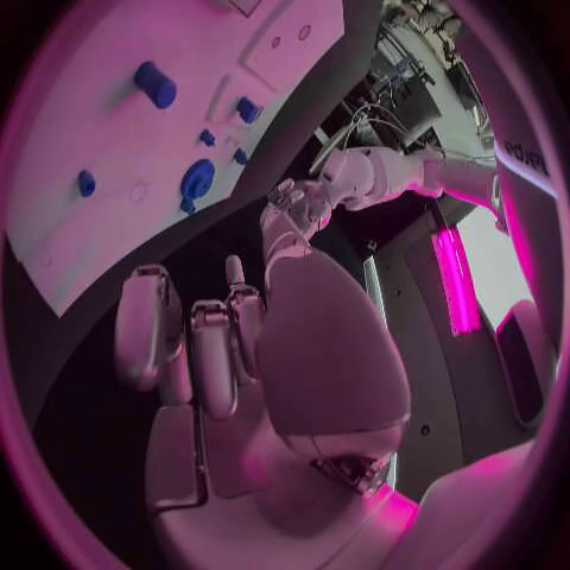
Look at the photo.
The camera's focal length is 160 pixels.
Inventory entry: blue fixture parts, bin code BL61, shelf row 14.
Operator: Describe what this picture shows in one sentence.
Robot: A fisheye view shows a jointed robot hand in front of a pale board with several blue parts on it, with another robot arm behind and pink light over the scene.
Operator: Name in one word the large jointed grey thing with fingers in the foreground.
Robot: Hand
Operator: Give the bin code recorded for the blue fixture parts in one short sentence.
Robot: The bin code is BL61.
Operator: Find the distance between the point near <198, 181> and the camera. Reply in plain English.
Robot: Relative to the camera, the point near <198, 181> sits at a depth of 206 mm.
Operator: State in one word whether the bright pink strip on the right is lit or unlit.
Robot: Lit
